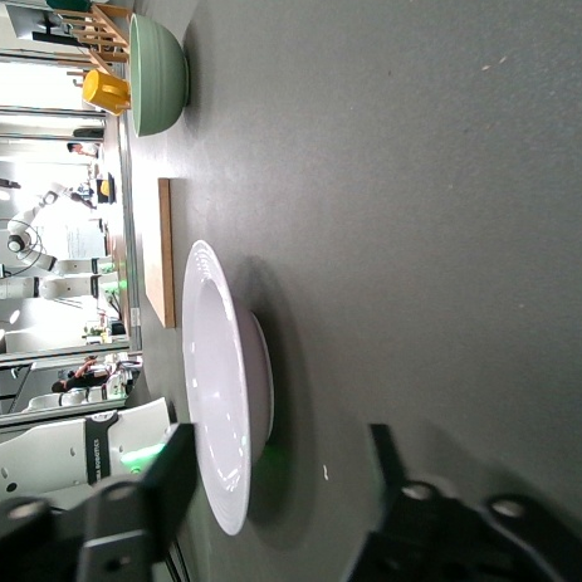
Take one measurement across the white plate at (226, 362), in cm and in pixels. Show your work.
Physical size ~ 17.1 cm
Edge pixels: (212, 249), (245, 517)
Size in pixels = sqrt((245 - 212)**2 + (517 - 249)**2) = 270 px
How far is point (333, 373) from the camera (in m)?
0.250
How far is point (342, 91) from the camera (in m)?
0.223
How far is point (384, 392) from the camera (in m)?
0.206
